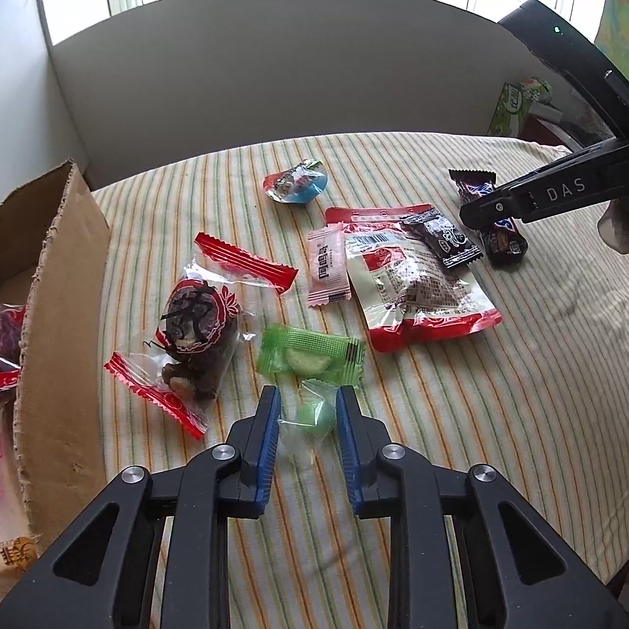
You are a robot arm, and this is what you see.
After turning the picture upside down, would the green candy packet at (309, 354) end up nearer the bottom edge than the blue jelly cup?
no
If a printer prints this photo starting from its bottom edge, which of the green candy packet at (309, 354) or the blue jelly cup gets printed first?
the green candy packet
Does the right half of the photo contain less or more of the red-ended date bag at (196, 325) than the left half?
less
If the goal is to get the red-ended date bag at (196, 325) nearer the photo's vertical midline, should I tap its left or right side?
left
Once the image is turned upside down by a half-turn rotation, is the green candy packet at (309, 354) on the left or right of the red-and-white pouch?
right
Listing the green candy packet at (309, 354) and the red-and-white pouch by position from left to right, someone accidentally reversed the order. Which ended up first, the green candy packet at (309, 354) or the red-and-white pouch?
the red-and-white pouch
